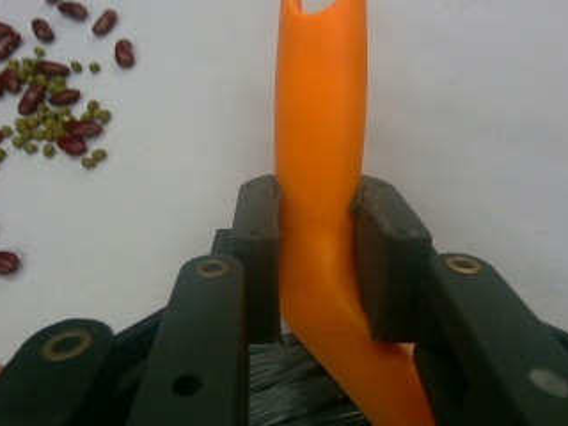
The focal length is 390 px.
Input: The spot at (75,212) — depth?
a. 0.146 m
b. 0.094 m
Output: a
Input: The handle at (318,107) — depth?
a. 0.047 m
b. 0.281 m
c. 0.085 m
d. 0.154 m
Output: c
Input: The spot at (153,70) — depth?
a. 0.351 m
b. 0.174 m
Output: b
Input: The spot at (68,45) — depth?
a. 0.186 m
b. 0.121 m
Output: a
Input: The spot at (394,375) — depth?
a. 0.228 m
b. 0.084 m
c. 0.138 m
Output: b
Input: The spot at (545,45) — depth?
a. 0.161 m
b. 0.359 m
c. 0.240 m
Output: a
